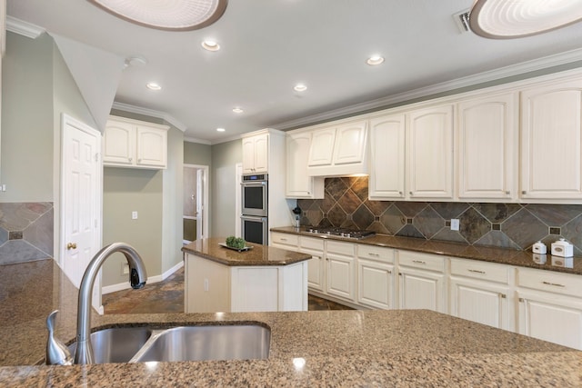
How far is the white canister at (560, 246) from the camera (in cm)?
238.1
